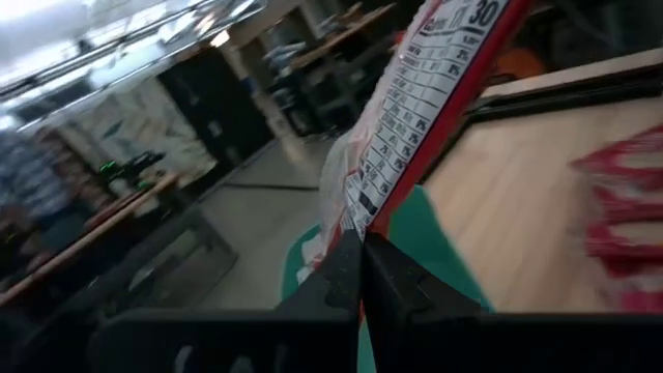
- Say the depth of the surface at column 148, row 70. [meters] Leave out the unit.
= 4.496
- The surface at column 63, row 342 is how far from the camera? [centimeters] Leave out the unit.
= 182.7
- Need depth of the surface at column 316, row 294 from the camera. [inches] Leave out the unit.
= 2.5
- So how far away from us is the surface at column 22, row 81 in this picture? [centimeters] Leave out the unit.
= 371.2
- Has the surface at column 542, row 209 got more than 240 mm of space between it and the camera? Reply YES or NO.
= YES
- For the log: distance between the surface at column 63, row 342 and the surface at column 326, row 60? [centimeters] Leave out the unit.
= 344.4
